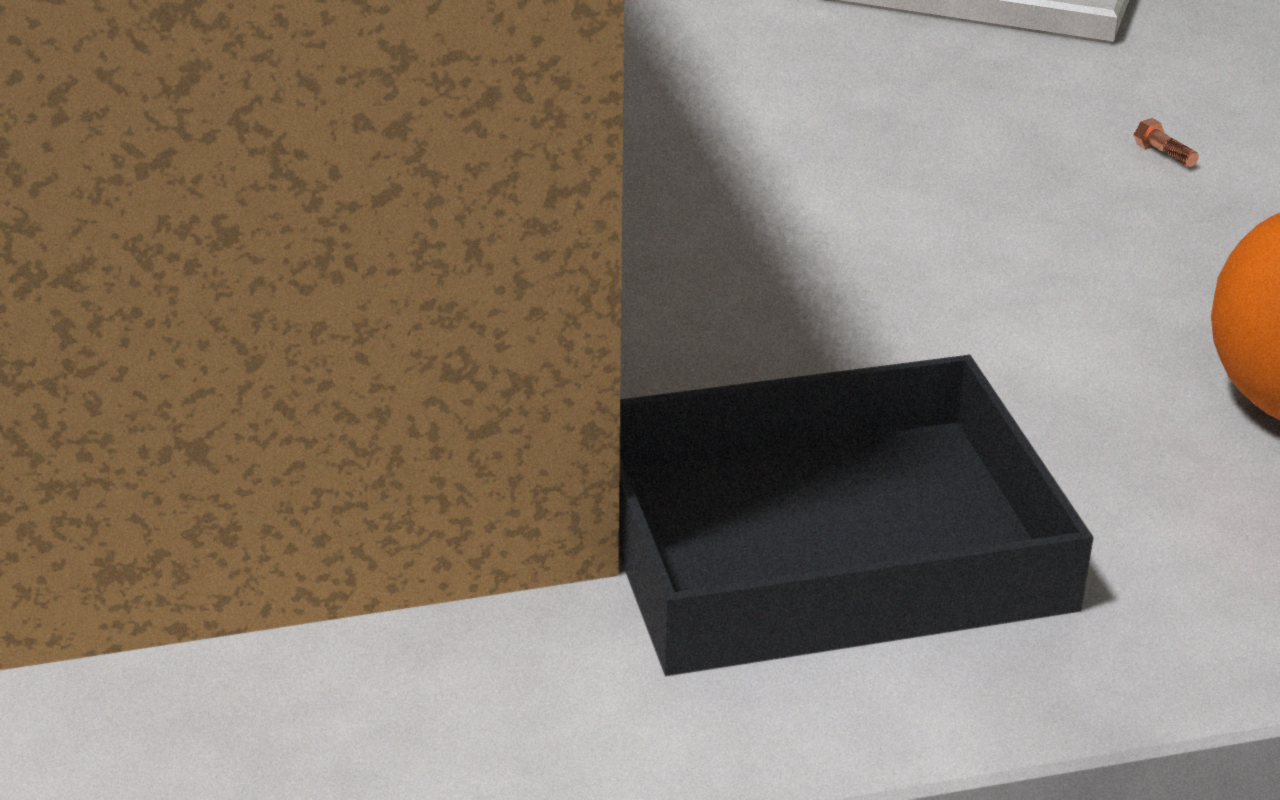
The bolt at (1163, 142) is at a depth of seventy-six centimetres.
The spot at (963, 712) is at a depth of fifty-two centimetres.
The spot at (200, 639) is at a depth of fifty-four centimetres.
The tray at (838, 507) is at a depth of fifty-eight centimetres.
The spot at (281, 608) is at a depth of fifty-four centimetres.
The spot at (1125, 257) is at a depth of seventy centimetres.
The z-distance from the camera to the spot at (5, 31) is forty-four centimetres.
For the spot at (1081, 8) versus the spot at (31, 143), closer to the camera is the spot at (31, 143).
